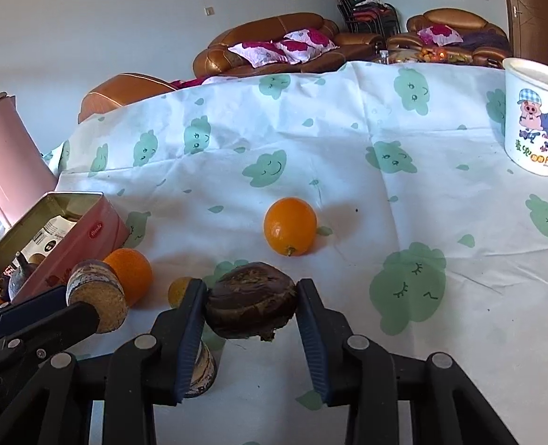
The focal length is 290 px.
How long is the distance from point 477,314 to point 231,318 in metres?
0.135

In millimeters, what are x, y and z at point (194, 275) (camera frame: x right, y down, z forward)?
(-56, 38, 197)

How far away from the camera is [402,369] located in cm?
7.2

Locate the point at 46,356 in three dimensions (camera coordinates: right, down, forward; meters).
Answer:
(-0.099, 0.062, 0.089)

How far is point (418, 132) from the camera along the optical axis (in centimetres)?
28.4

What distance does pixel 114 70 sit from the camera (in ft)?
6.322

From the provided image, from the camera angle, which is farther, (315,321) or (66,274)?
(66,274)

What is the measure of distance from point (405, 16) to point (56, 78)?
4.226 meters

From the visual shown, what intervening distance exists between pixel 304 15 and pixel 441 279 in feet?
12.035

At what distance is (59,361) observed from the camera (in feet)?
0.189

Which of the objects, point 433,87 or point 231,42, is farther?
point 231,42

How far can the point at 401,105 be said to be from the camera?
0.966 ft

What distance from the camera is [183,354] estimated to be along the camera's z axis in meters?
0.076

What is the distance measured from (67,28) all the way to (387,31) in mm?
3682

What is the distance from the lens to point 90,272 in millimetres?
128

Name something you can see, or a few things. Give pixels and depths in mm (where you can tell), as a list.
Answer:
- small yellow-orange fruit (181,291)
- white cartoon mug (542,117)
- dark brown round fruit (251,305): 102 mm

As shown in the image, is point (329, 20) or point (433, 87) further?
point (329, 20)

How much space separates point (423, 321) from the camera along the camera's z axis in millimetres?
135
